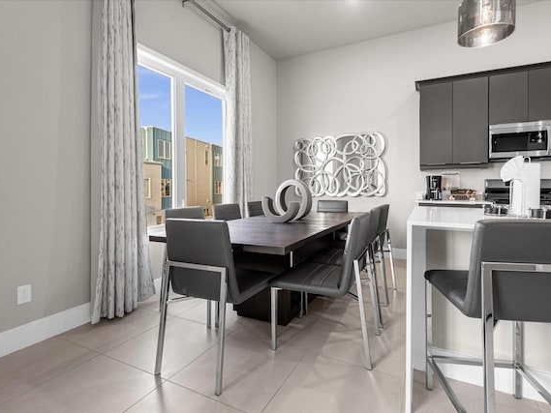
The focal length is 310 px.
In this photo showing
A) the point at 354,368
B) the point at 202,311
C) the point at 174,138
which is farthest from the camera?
the point at 174,138

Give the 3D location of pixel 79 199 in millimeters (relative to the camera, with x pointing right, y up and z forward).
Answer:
(-1540, 54, 2360)

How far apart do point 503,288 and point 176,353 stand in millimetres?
1783

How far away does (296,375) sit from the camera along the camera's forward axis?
171cm

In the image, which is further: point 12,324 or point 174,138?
point 174,138

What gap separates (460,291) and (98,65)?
2.84 meters

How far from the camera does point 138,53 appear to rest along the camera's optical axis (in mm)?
2961

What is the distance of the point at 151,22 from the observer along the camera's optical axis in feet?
9.84

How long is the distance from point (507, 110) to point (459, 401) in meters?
3.54

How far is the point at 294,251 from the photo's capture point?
6.76ft

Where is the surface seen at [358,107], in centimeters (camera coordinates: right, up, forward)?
(130, 155, 482)

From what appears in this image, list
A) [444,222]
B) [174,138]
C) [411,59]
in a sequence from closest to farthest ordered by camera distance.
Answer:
[444,222] → [174,138] → [411,59]

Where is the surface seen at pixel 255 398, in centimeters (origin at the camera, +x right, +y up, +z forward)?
(-10, -96, 152)

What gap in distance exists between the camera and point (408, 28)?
4390 mm

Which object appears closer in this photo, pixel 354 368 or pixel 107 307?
pixel 354 368

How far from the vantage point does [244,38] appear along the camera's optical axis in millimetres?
4262

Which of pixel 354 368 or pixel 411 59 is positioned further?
pixel 411 59

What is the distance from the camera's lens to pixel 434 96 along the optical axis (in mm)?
4016

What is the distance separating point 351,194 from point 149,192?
3.01 meters

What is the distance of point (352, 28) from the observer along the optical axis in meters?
4.37

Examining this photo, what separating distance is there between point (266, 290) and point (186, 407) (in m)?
1.04

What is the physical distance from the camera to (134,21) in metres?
2.66

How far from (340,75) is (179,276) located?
4413 mm
